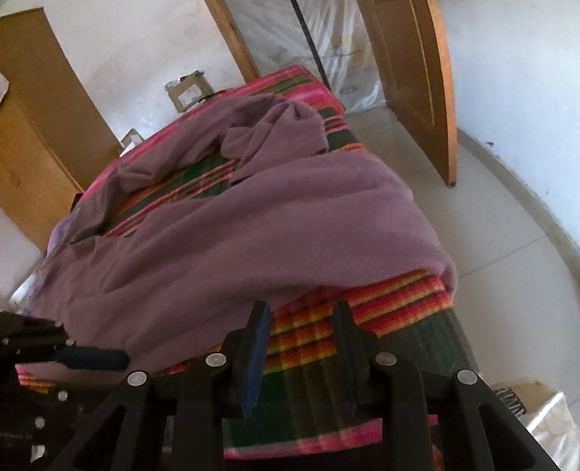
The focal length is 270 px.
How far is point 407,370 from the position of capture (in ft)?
0.23

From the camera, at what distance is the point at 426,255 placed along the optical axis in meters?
0.13

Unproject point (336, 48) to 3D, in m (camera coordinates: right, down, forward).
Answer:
(0.299, -1.275, 1.480)

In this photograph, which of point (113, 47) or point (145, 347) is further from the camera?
point (113, 47)

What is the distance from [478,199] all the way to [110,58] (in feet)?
7.01

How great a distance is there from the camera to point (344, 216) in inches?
5.99

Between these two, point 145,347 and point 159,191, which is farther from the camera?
point 159,191

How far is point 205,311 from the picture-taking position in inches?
6.01

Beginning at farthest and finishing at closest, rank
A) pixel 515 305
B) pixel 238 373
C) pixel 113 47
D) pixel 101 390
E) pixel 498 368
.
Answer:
pixel 113 47 > pixel 515 305 > pixel 498 368 > pixel 101 390 > pixel 238 373

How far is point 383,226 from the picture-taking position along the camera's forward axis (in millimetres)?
143

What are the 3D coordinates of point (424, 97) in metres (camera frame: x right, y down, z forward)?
(0.578, -0.609, 0.952)

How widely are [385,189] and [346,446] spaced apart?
152mm

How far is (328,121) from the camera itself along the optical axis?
287mm

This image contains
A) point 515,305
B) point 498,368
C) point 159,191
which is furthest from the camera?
point 515,305

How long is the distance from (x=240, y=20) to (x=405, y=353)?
188.0 cm

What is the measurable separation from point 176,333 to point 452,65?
57.67 inches

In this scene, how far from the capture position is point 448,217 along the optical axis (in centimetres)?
95.2

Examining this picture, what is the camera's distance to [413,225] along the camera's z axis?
14.5 cm

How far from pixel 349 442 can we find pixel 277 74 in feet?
2.35

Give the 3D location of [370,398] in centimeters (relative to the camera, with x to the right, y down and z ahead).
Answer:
(2.2, 4.7, 6.4)

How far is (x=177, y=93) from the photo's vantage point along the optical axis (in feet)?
4.11

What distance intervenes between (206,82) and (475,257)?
158.2 centimetres

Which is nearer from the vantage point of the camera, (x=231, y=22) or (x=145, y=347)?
(x=145, y=347)
